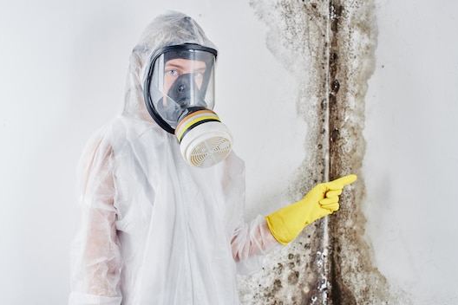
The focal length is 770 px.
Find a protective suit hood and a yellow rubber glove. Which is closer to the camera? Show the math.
Protective suit hood: at (148, 48), depth ≈ 164.5 cm
Yellow rubber glove: at (307, 210), depth ≈ 191.3 cm
Depths: 164.5 < 191.3
Answer: protective suit hood
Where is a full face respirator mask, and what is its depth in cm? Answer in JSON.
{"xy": [187, 102], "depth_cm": 162.7}
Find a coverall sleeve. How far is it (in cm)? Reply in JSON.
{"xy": [95, 245], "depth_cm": 156.4}
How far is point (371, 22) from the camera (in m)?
2.008
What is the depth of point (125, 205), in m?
1.601
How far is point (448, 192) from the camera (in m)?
1.767
